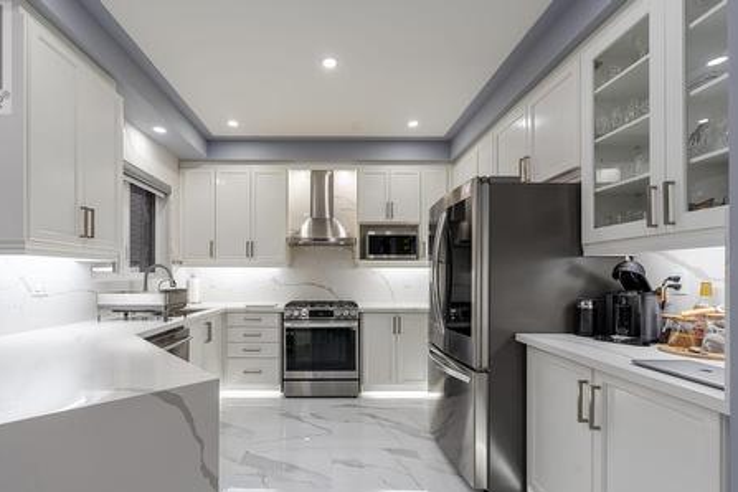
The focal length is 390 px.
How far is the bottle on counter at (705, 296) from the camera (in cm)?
170.9
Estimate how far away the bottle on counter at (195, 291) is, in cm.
443.0
